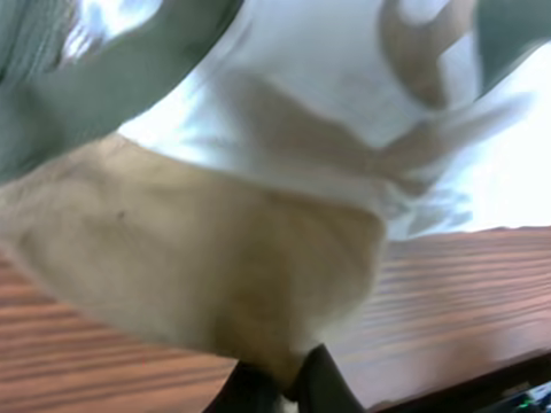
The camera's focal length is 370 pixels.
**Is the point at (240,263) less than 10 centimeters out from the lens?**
nope

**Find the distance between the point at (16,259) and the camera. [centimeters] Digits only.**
10.6

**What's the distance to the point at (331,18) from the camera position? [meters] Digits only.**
0.097

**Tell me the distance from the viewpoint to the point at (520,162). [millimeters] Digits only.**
165

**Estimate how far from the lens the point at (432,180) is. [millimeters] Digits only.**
151

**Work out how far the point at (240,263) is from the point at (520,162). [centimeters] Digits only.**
13.4

